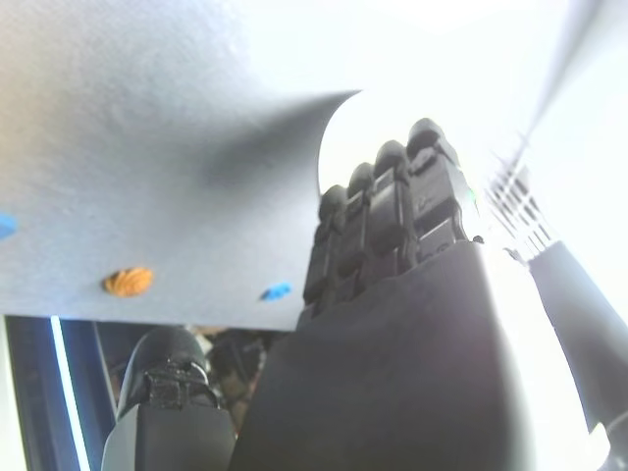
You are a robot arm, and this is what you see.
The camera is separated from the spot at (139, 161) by two hundred eleven millimetres.
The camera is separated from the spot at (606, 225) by four hundred seventy-six millimetres.
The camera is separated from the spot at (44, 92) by one hundred forty-nine millimetres.
